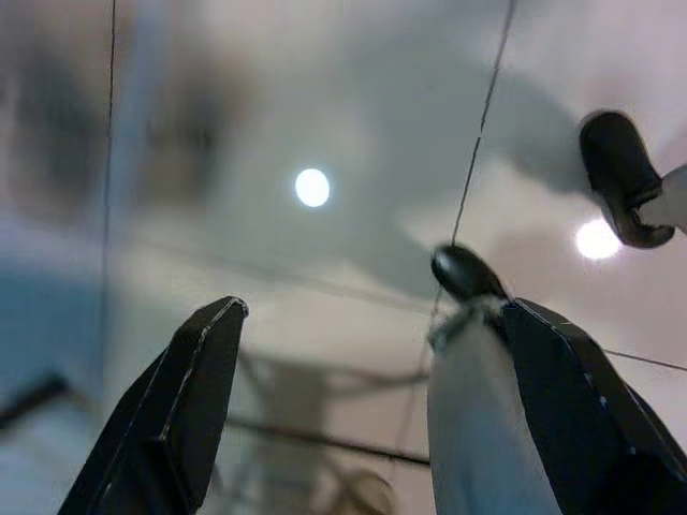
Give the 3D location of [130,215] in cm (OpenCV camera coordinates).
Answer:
(-39.4, -7.4, 78.5)

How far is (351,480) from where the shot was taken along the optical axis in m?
0.806

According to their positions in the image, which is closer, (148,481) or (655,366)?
(148,481)

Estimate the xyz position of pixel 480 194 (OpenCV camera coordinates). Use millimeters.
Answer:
(186, -87, 622)

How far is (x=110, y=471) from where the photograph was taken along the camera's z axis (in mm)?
63

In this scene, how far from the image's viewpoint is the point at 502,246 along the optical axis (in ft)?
2.075

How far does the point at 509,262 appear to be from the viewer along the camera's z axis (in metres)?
0.637

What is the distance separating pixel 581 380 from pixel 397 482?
80.0 centimetres

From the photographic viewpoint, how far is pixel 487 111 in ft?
1.954

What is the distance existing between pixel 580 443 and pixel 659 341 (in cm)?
70.6

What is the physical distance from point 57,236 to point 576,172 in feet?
2.958

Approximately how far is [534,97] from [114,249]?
74.4 cm

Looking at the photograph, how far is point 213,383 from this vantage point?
0.290 feet

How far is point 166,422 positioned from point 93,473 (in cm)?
1.1

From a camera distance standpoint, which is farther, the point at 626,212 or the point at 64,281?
the point at 64,281

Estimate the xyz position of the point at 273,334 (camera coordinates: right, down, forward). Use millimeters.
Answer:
(-128, 131, 736)

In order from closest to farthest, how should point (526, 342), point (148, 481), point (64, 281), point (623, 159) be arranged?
point (148, 481), point (526, 342), point (623, 159), point (64, 281)

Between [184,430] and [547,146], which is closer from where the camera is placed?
[184,430]

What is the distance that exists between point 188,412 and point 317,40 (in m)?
0.620

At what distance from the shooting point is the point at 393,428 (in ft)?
2.442

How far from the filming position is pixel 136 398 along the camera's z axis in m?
0.074

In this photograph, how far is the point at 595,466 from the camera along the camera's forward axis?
7.3cm

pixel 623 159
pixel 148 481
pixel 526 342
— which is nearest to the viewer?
pixel 148 481
